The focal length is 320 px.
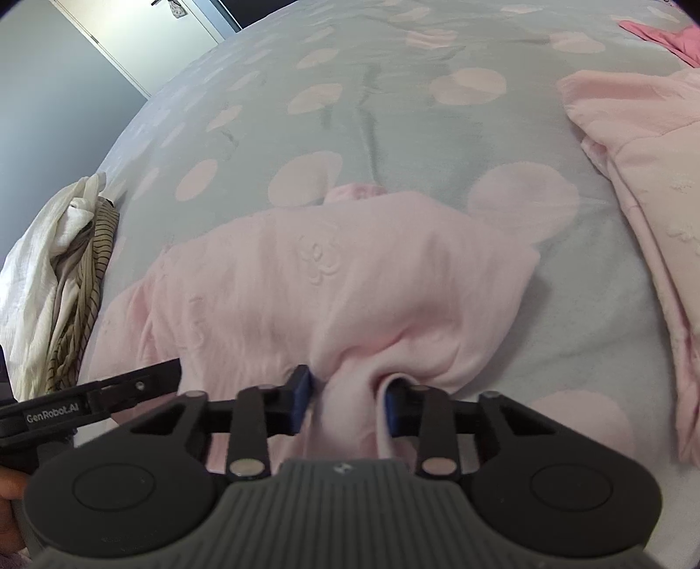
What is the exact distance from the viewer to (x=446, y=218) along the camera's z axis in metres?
0.122

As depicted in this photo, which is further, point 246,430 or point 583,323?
point 583,323

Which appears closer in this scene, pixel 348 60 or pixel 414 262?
pixel 414 262

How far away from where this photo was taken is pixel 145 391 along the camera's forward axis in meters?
0.147

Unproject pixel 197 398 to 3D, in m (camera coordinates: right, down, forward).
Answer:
(-0.041, 0.029, 0.082)

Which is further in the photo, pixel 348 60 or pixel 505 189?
pixel 348 60

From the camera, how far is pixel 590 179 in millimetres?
152

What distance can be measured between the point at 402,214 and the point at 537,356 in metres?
0.090

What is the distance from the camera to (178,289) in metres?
0.165

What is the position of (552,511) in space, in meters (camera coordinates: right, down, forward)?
(0.037, 0.038, 0.039)

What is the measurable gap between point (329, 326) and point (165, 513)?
0.090 m

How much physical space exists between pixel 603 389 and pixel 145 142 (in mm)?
924

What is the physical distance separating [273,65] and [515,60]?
16.85 inches

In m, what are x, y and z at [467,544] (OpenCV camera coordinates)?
(0.019, 0.038, 0.037)

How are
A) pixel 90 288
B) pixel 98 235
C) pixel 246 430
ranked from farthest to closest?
pixel 98 235 > pixel 90 288 > pixel 246 430

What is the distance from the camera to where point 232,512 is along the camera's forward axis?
4.3 centimetres

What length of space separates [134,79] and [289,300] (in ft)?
9.543

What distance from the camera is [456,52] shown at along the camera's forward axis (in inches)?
10.67

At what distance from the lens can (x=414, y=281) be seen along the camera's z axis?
0.114 m

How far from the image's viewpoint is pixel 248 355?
0.146 m

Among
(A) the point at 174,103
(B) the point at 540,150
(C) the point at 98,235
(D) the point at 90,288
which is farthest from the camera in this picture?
(A) the point at 174,103

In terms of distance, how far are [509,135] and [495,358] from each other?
0.525ft

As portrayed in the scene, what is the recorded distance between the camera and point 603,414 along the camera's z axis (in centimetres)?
10.5
